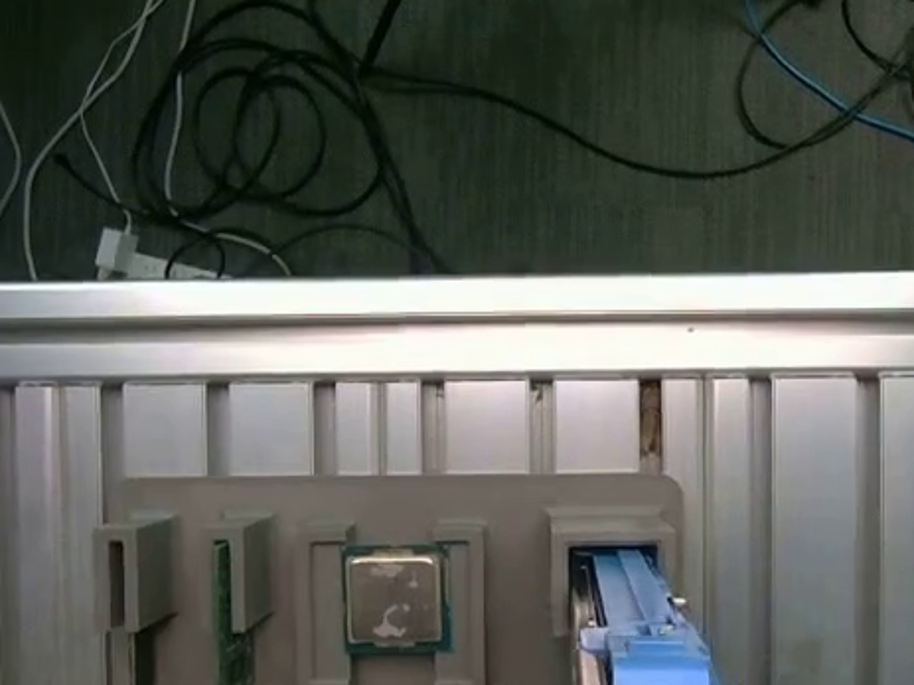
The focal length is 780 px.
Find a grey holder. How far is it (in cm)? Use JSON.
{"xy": [253, 575], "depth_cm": 26.3}
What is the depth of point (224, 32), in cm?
110.3
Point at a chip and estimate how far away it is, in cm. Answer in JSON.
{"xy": [393, 601], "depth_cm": 26.7}
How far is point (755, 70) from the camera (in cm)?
109.7
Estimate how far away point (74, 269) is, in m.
1.113
